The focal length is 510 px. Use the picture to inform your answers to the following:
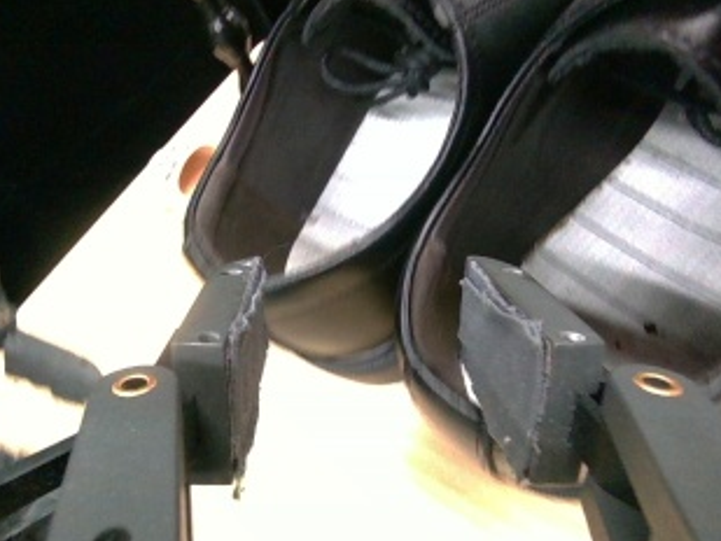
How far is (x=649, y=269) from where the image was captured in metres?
0.16

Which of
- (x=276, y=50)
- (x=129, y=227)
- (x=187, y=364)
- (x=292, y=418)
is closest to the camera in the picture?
(x=187, y=364)

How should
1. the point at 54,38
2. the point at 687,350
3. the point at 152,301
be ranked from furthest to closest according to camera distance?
the point at 54,38 > the point at 152,301 > the point at 687,350

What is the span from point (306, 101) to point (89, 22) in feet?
3.36

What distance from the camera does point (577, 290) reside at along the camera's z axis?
0.542 feet

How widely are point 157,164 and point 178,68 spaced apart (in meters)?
0.75

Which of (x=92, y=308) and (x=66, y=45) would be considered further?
(x=66, y=45)

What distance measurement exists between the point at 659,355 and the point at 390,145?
113 millimetres

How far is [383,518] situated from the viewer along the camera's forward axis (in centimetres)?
27.5

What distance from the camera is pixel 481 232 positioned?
0.15m

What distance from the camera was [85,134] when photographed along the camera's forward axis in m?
1.05

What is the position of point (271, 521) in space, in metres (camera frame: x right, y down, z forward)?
(-0.052, 0.145, 0.289)

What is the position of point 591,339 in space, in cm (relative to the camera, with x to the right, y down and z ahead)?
(3.2, 1.0, 7.3)

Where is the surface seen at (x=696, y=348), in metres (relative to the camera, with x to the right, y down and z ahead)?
(0.095, 0.022, 0.150)

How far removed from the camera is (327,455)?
0.30m

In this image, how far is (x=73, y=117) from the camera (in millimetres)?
1019

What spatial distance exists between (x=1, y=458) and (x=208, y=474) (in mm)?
123

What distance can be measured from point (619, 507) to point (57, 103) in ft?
3.89

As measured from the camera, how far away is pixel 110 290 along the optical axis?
429 millimetres

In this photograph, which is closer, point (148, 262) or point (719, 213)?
point (719, 213)

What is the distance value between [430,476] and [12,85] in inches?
41.69

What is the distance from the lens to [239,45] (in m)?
0.20
